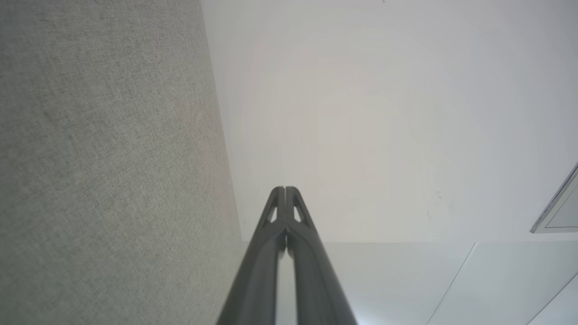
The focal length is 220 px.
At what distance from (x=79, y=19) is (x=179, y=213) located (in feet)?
0.611

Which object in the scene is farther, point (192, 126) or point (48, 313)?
point (192, 126)

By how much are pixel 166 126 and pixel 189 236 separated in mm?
135

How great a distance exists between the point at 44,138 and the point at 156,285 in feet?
0.519

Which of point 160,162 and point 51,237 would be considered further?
point 160,162

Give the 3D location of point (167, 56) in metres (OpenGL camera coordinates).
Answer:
(-0.122, 0.102, -0.227)

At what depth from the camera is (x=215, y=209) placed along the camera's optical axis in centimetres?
34.6

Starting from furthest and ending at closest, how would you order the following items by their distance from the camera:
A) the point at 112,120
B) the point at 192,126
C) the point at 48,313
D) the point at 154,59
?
the point at 192,126 → the point at 154,59 → the point at 112,120 → the point at 48,313

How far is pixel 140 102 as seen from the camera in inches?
7.26

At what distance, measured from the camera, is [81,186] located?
13.4 cm

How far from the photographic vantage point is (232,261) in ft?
1.454

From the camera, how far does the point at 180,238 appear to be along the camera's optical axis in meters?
0.244

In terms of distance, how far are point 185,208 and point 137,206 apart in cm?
7.9

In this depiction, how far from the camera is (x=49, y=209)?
11.7cm

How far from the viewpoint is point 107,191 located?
0.498 feet

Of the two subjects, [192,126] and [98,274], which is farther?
[192,126]

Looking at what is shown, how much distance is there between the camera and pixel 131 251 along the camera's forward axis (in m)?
0.174

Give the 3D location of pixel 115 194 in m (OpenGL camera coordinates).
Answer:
(-0.123, -0.029, -0.158)

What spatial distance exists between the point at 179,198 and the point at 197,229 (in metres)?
0.065

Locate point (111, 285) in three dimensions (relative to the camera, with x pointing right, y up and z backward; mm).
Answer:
(-127, -97, -156)

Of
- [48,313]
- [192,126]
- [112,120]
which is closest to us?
[48,313]

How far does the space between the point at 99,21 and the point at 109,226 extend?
0.143 m

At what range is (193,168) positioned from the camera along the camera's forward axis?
27.4 cm
